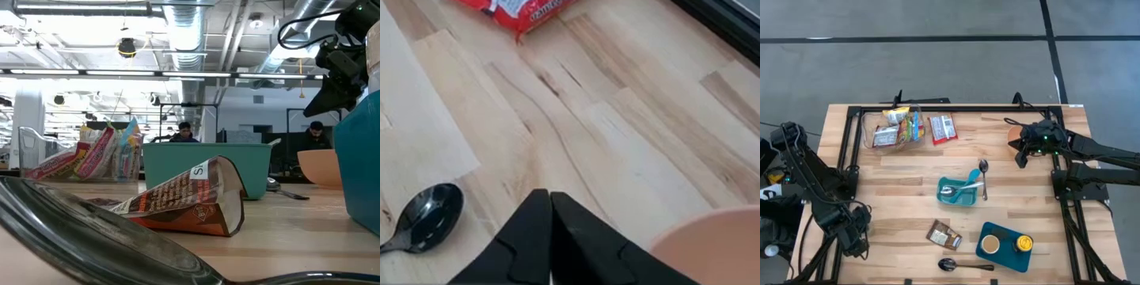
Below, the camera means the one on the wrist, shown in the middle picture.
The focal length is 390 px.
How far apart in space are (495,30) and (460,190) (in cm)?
17.1

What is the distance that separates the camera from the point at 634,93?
0.32 meters

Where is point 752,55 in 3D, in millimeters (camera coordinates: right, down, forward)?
(142, -68, 332)

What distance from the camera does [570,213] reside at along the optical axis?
89mm

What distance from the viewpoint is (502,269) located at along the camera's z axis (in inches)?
2.43

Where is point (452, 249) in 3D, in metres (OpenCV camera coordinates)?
(-0.075, 0.069, 0.243)

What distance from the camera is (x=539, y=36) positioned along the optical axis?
1.139 feet

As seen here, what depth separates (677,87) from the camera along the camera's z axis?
31.9 centimetres

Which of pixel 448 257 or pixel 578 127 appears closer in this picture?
pixel 448 257

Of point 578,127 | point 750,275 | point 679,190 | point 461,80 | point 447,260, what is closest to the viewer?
point 750,275

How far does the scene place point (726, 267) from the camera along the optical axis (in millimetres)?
199

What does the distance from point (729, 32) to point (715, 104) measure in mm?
72

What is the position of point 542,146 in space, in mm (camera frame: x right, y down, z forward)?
(-21, 3, 287)

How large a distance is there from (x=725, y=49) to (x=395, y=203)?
287 mm

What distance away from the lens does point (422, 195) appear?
238 millimetres

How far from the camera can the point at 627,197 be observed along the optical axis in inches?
10.54

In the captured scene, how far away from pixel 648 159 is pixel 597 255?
0.726 ft

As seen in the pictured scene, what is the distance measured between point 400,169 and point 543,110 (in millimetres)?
116

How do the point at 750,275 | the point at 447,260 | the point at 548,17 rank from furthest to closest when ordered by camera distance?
the point at 548,17 > the point at 447,260 > the point at 750,275

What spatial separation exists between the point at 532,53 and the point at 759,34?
18.0 cm

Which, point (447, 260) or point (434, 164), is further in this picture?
point (434, 164)

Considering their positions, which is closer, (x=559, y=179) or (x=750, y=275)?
(x=750, y=275)

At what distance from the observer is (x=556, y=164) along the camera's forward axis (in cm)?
27.9
